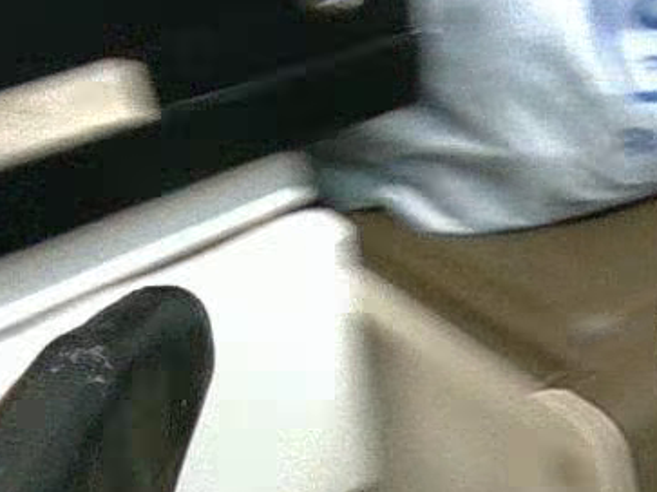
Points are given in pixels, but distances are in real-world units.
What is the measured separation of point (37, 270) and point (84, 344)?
0.22m

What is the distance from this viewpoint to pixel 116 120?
270 millimetres

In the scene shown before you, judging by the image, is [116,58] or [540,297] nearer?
[116,58]

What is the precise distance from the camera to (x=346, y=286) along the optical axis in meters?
0.34

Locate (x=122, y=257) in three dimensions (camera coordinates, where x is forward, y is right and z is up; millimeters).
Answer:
(306, -83, -5)

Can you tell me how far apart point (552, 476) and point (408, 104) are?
172mm

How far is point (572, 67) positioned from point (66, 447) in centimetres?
31.4

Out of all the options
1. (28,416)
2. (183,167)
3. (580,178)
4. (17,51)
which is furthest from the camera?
(580,178)

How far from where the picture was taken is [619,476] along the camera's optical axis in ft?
0.76

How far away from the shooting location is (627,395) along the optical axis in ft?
0.82

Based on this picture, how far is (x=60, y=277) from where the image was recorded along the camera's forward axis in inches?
11.46

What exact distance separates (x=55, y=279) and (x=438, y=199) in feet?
0.55

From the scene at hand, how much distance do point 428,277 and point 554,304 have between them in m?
0.06

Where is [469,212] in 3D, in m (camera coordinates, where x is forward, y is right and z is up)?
(0.344, 0.066, 0.015)

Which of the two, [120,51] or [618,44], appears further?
[618,44]

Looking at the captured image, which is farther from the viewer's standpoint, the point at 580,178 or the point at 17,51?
the point at 580,178

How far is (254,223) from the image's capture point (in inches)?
13.33

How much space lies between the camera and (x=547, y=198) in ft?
1.12

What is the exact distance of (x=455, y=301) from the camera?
325 mm

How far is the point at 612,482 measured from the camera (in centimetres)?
23.2

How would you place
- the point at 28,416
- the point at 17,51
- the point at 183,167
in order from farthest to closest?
the point at 183,167, the point at 17,51, the point at 28,416

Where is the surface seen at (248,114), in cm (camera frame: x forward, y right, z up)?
(29.9, -3.1, 5.2)

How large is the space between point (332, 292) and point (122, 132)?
0.381ft
